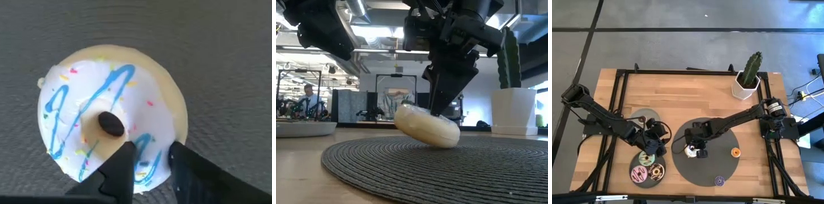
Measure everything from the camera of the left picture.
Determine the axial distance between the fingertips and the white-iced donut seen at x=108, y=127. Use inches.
Roughly 0.7 in.
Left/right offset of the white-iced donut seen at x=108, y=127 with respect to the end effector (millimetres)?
Left 23 mm.
